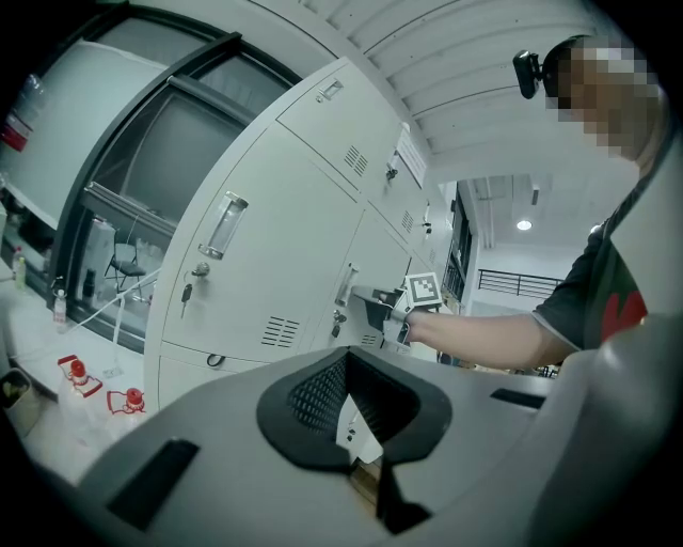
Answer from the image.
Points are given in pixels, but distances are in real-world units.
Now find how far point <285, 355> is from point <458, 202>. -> approx 208.4 inches
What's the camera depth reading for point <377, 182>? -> Roughly 17.1 inches from the viewpoint.
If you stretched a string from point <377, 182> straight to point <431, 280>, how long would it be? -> Around 12.6 inches.
